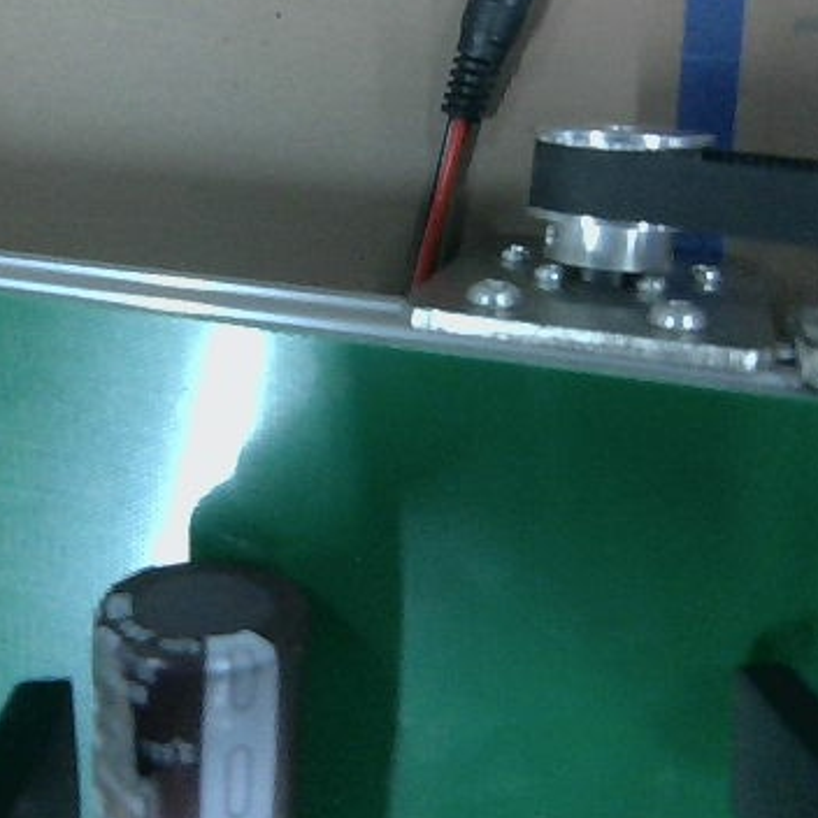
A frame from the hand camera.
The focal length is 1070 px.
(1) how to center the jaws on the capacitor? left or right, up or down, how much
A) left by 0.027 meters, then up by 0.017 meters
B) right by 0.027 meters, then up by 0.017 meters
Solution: A) left by 0.027 meters, then up by 0.017 meters
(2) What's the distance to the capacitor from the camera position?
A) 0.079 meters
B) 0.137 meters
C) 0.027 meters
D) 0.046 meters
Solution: B) 0.137 meters
